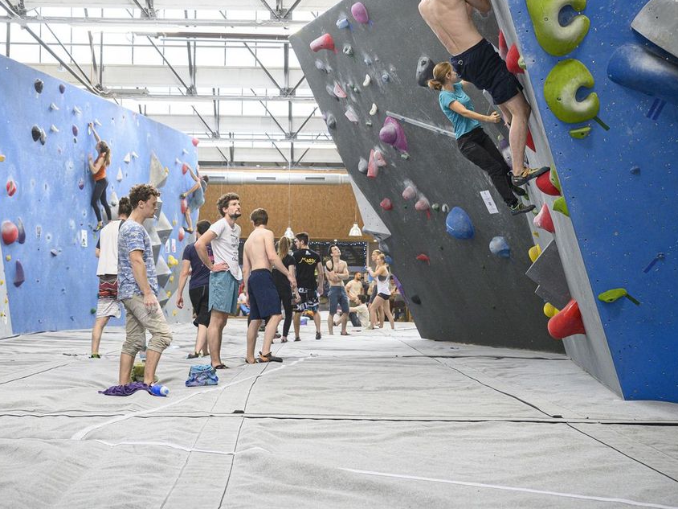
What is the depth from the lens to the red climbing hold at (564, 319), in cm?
504.3
